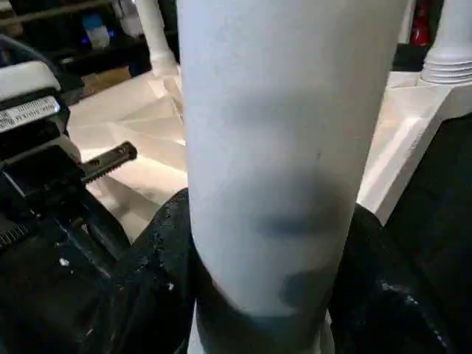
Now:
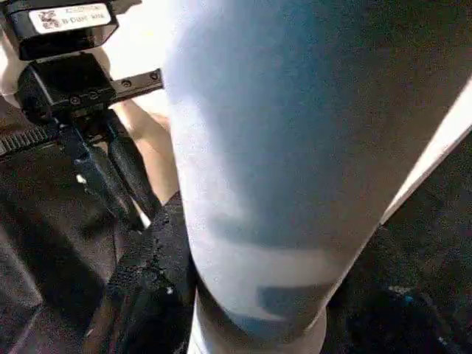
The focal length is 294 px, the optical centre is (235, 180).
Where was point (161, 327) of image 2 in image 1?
on the gripper
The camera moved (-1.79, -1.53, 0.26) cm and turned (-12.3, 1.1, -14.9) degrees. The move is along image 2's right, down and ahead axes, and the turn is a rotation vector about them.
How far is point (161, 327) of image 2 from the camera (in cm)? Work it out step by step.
In image 1: it moves with the camera, so can't triangulate
Estimated depth ≈ 6.2 cm
